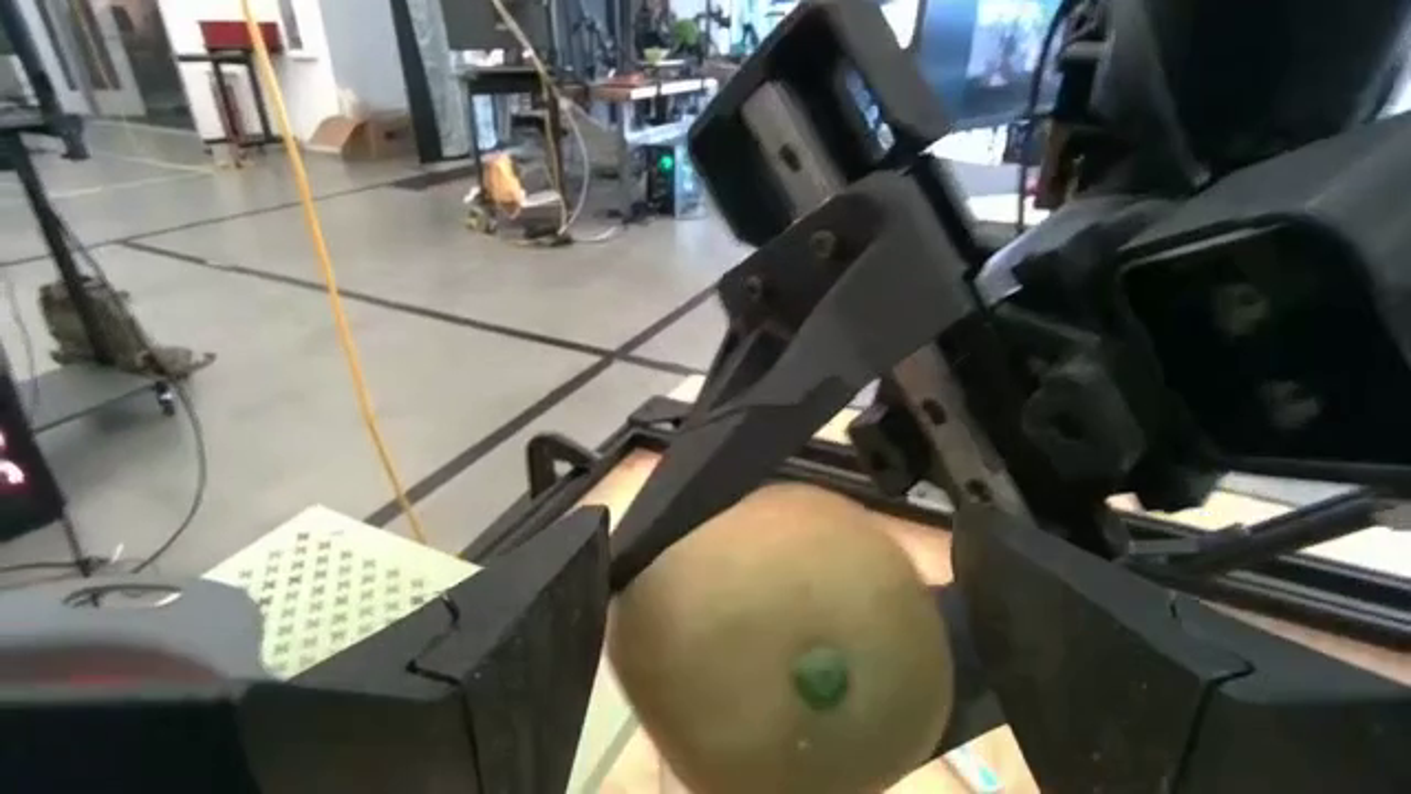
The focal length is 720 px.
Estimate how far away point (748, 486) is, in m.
0.125
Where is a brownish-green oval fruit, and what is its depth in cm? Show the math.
Position in the image: (781, 660)
Edges: (658, 744), (917, 577)
Size in pixels = √((917 − 658)² + (744 − 577)²) = 308 px
Physical size ≈ 4.6 cm
Depth = focal length × physical size ÷ size in pixels = 720 × 4.6 ÷ 308 = 10.8 cm
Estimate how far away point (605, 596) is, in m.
0.100
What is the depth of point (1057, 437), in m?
0.141
